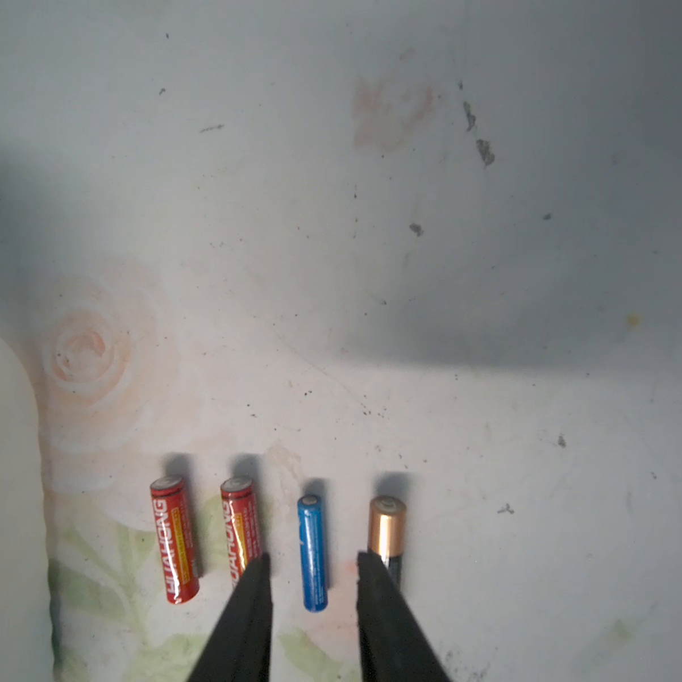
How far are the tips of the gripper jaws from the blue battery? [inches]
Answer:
Roughly 2.4 inches
